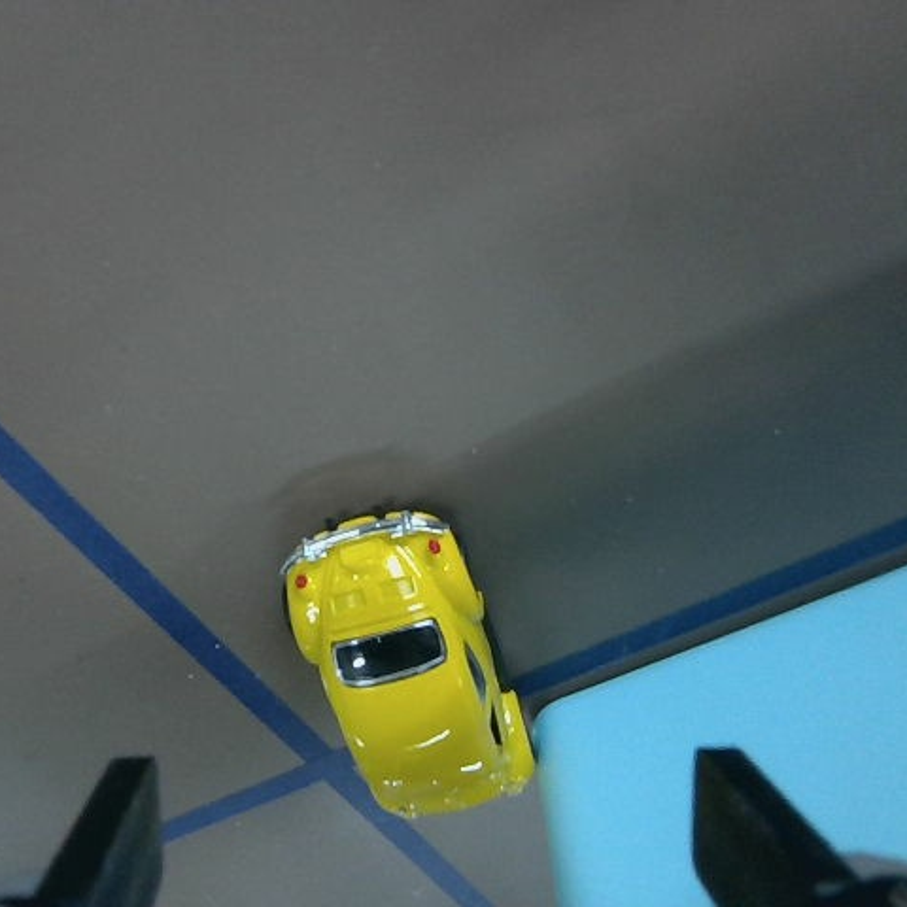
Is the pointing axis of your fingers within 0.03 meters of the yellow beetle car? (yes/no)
Yes.
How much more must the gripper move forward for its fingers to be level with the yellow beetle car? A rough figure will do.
About 0.04 meters.
